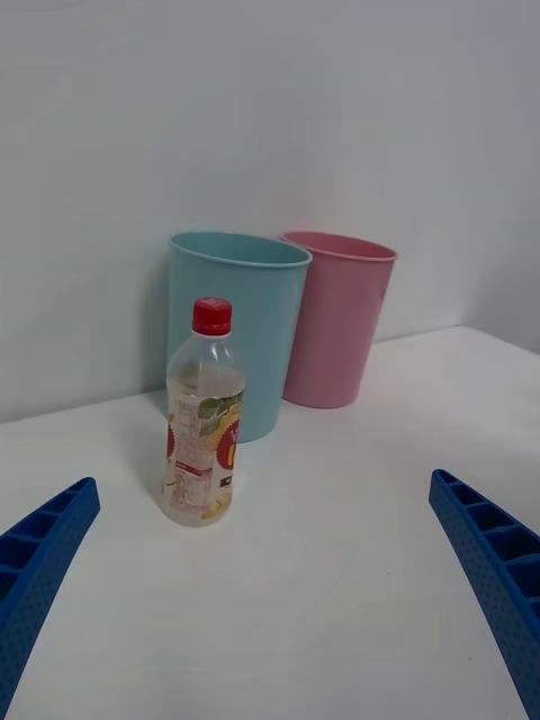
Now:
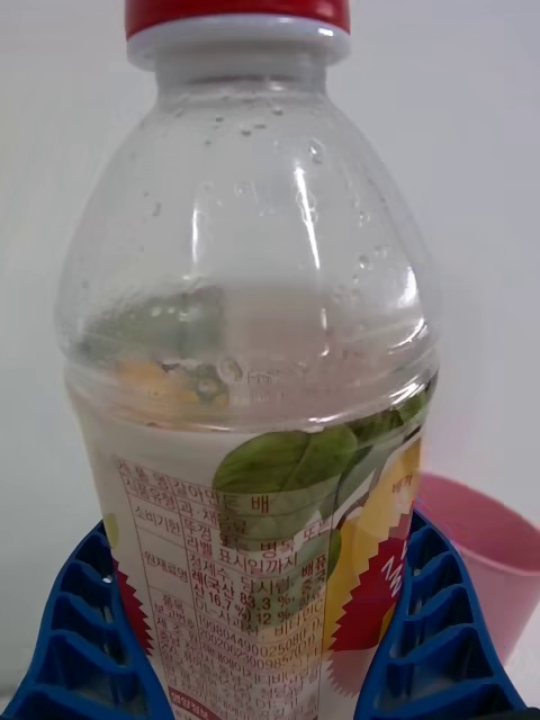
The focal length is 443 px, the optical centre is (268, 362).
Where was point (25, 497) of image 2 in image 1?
[21, 270]
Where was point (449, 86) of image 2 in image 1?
out of view
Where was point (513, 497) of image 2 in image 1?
hidden
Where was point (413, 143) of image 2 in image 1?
out of view
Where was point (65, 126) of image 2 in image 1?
out of view
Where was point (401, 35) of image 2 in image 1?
out of view
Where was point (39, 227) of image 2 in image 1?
out of view
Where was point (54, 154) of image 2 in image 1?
out of view
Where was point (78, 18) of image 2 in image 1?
out of view
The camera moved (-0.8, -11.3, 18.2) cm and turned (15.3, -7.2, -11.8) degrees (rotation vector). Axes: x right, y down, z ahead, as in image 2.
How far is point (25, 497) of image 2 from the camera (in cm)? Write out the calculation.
In image 1: (21, 270)
Lens distortion: small
Without the rotation = (21, 270) rotated by (-15.3, 7.2, 11.8) degrees = (106, 352)
Shift in y = 352 - 497 = -145 px
Pixels from centre = 352 - 362 = -10 px
Depth = (focal length × move down - pixels from centre × move ahead) / shift = (443 × (-11.3) - (-10) × 18.2) / (-145) = (-5005.9 - (-182)) / (-145) = -4823.9 / (-145) = 33.3 cm
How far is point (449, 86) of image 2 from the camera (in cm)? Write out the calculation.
In image 1: out of view, so can't triangulate
Depth by eye ≈ 38.6 cm
